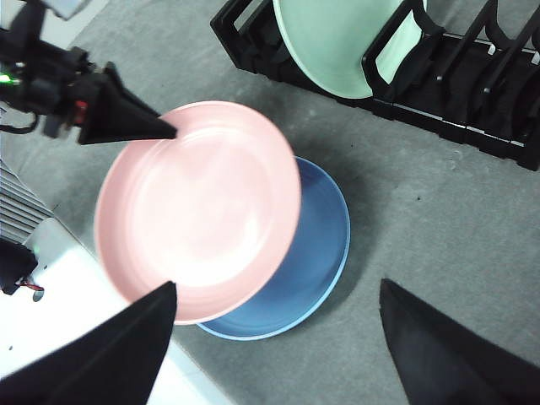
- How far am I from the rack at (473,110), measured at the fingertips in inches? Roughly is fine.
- around 13 inches
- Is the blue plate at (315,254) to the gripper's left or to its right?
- right
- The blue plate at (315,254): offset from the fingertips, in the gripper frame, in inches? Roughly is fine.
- 1 inch to the right, 4 inches down, 9 inches forward
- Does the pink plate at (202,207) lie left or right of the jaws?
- left
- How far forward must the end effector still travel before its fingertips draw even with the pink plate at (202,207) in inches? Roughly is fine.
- around 9 inches
